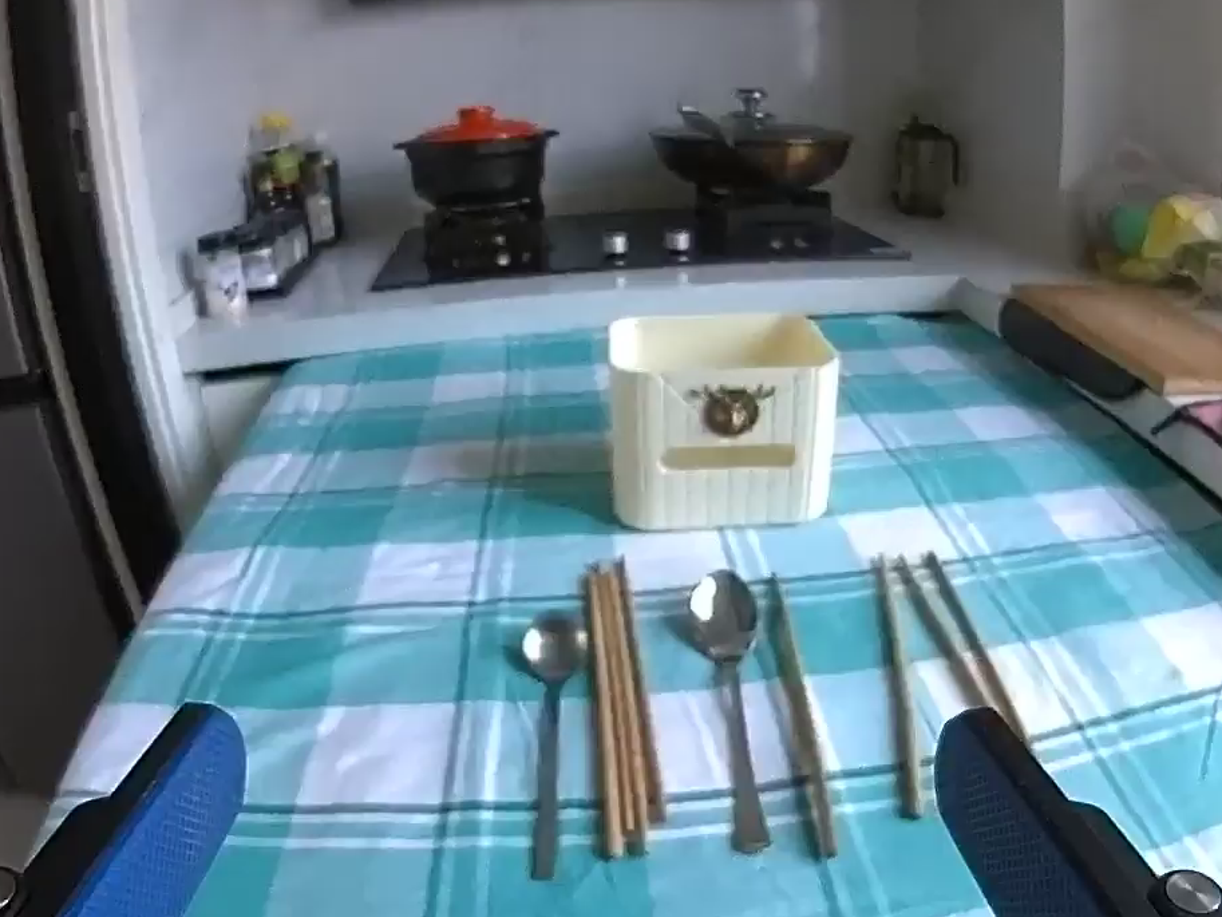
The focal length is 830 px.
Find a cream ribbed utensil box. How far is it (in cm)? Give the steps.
Location: (722, 404)
Endpoints: (612, 425), (834, 419)
Span in pixels = √((834 - 612)² + (425 - 419)²) = 222 px
Physical span ≈ 15.7 cm
Depth = focal length · physical span / span in pixels = 830 · 15.7 / 222 = 58.7 cm
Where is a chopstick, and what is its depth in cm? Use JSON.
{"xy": [780, 616], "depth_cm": 50.2}
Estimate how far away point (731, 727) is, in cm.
42.6
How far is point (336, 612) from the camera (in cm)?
53.5
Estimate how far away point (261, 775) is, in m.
0.40
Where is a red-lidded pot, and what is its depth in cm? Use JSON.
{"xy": [469, 162], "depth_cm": 112.5}
